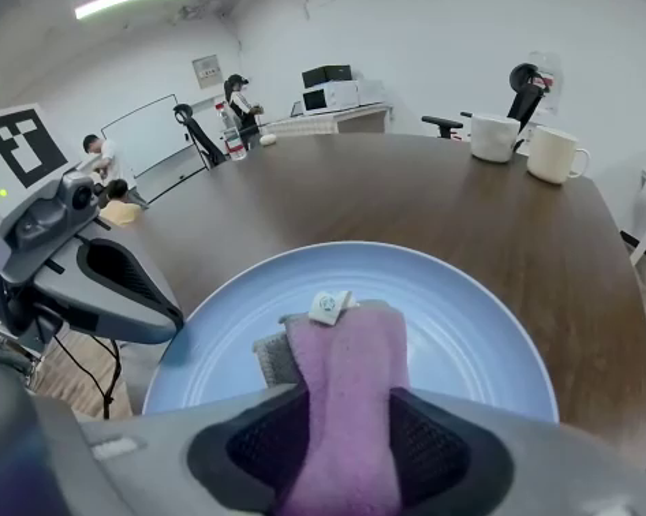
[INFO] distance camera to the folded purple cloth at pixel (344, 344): 0.098 meters
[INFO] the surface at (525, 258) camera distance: 0.157 meters
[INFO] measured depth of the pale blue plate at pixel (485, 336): 0.101 meters
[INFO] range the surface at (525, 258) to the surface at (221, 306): 0.299 meters
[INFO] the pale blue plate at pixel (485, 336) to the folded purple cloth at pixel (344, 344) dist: 0.092 meters
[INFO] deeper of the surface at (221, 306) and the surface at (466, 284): the surface at (221, 306)
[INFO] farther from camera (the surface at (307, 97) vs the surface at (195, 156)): the surface at (195, 156)
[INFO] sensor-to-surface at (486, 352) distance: 0.096 meters
